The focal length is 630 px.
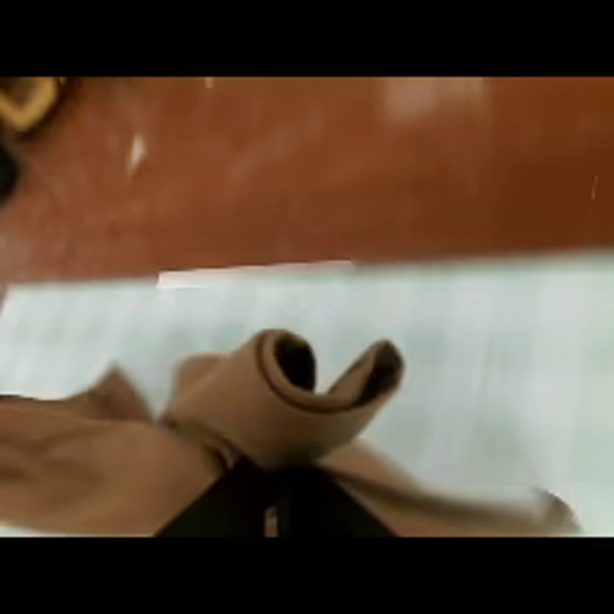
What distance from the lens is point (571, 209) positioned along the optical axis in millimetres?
569

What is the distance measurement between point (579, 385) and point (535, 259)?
4.91 inches

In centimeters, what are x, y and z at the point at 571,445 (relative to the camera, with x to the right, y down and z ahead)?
(23.9, 8.2, 49.4)

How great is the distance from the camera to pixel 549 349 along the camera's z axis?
20.75 inches

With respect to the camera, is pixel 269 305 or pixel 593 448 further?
pixel 269 305

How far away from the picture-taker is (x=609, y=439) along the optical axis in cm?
48.2

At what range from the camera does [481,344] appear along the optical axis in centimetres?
55.5

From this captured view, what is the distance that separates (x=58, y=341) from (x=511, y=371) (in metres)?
0.598

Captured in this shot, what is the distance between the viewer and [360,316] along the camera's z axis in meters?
0.632

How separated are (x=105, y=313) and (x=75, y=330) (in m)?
0.054

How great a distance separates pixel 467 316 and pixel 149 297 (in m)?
0.413

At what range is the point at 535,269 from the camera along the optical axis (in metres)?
0.560

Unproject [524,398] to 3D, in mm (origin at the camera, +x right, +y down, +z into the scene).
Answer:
(215, 48, 523)

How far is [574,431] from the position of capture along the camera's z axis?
49.6cm

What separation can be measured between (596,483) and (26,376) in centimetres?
70.9

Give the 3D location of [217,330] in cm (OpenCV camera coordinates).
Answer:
(-5.6, -1.3, 72.7)

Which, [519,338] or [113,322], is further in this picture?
[113,322]

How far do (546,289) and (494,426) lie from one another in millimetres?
130

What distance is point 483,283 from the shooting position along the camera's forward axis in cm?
57.7

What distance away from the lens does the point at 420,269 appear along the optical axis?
2.008ft
